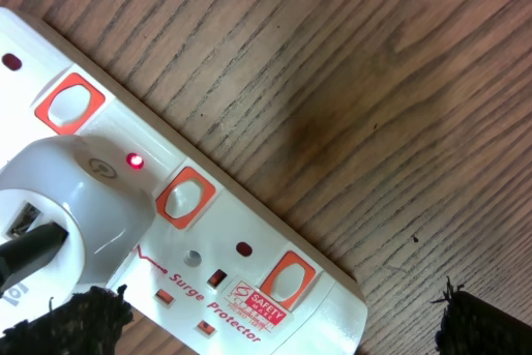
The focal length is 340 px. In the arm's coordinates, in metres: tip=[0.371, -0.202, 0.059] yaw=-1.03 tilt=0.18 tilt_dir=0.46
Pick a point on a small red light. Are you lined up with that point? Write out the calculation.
Small red light: pixel (135, 159)
Spot straight below the gripper: (283, 240)
Offset right in the image: about -0.057 m
Offset up in the image: about 0.034 m
Image right, in the arm's axes = (cos(yaw), sin(yaw)) = (cos(-1.03), sin(-1.03)) = (0.515, -0.857)
Image up, in the arm's axes = (-sin(yaw), cos(yaw)) = (0.857, 0.515)
Move = offset right * image right + offset up * image up = -0.057 * (0.515, -0.857) + 0.034 * (0.857, 0.515) = (0.000, 0.066) m
Goal = tip + move = (0.371, -0.202) + (0.000, 0.066) = (0.371, -0.136) m
Length of the move = sqrt(0.000^2 + 0.066^2) = 0.066 m
Lined up (within 0.02 m)? 0.066 >= 0.02, so no
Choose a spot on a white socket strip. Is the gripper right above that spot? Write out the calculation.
White socket strip: pixel (229, 279)
Spot straight below the gripper: (283, 240)
Offset right in the image: about -0.022 m
Offset up in the image: about -0.016 m
Image right, in the arm's axes = (cos(yaw), sin(yaw)) = (cos(-1.03), sin(-1.03)) = (0.515, -0.857)
Image up, in the arm's axes = (-sin(yaw), cos(yaw)) = (0.857, 0.515)
Move = offset right * image right + offset up * image up = -0.022 * (0.515, -0.857) + (-0.016) * (0.857, 0.515) = (-0.025, 0.011) m
Goal = tip + move = (0.371, -0.202) + (-0.025, 0.011) = (0.346, -0.191) m
Length of the move = sqrt((-0.025)^2 + 0.011^2) = 0.027 m
Lined up (within 0.02 m)? 0.027 >= 0.02, so no
